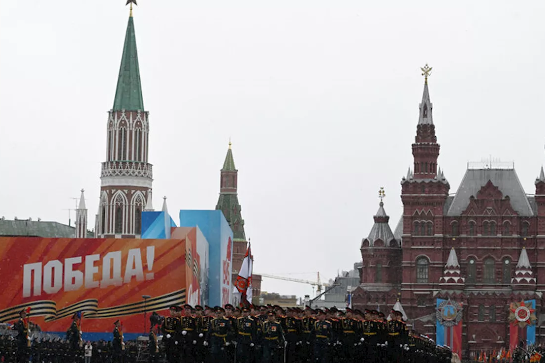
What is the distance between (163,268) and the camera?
6091 cm

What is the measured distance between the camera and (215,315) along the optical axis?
96.7 feet

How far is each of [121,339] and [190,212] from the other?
3188cm

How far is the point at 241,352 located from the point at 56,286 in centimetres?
3364

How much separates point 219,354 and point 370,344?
4.89 m

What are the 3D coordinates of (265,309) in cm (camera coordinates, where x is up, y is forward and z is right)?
(-299, 2849, -16)

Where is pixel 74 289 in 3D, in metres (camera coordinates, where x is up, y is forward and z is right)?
(-5.38, 60.61, -9.83)

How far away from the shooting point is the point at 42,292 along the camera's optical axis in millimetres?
60300

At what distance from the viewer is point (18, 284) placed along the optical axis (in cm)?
6021

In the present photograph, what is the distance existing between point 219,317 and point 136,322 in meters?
32.2

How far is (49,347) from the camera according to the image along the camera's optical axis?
44318 millimetres

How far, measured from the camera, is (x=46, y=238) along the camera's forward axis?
204 feet

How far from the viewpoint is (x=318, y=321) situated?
30186 millimetres

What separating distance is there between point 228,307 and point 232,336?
112 centimetres

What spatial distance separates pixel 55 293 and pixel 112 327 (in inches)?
129

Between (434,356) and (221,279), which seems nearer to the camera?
(434,356)

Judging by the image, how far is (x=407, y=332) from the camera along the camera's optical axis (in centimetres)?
3441

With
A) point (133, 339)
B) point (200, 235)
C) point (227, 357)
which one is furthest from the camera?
point (200, 235)

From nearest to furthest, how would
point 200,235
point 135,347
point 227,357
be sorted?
point 227,357 → point 135,347 → point 200,235

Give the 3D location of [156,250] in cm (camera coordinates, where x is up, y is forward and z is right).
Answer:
(-346, 6113, -581)

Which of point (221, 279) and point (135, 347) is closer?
point (135, 347)

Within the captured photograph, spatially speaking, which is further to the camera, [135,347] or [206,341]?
[135,347]

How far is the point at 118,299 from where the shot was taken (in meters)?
60.7
